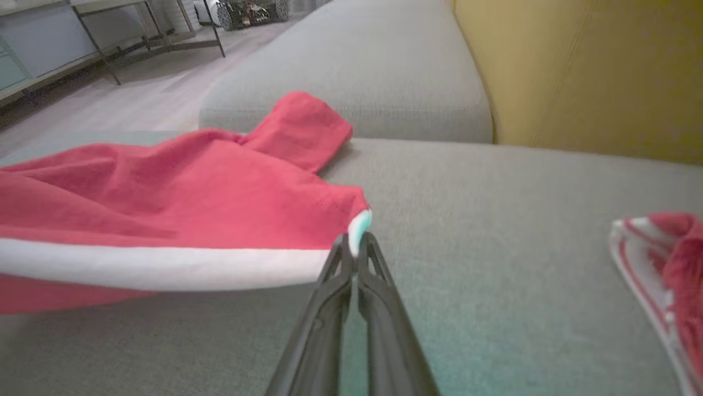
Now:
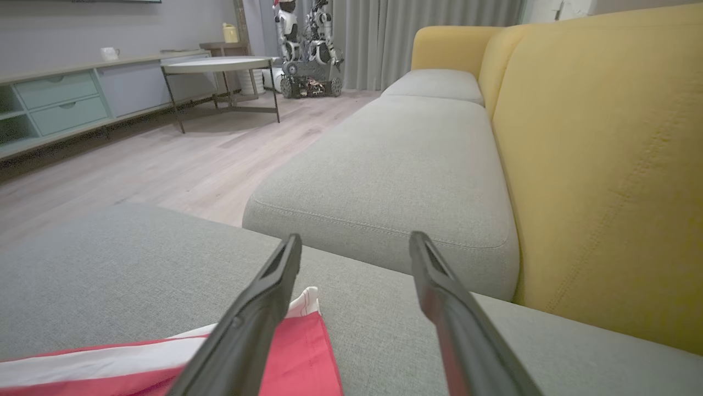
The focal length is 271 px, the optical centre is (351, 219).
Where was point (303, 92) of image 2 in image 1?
[245, 21]
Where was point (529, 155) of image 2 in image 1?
[495, 18]
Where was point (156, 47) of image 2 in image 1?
out of view
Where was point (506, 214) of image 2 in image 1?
[476, 80]
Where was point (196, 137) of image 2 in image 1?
[135, 86]
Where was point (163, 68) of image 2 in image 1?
[75, 8]
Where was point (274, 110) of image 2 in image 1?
[216, 42]
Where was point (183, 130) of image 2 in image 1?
[118, 81]
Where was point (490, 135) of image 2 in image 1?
[453, 20]
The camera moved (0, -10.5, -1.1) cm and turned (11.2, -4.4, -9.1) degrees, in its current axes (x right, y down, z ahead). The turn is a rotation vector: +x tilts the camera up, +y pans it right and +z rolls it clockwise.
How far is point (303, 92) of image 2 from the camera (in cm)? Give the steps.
Same point in image 1: (245, 21)
Lens distortion: small
Without the rotation = (245, 21) rotated by (-11.2, 4.4, 9.1) degrees = (303, 85)
Parallax in y = 85 - 92 = -7 px, too small to triangulate
Depth by eye ~ 310.3 cm
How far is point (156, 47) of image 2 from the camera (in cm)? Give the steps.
Same point in image 1: out of view, so can't triangulate
Depth by eye ~ 223.2 cm
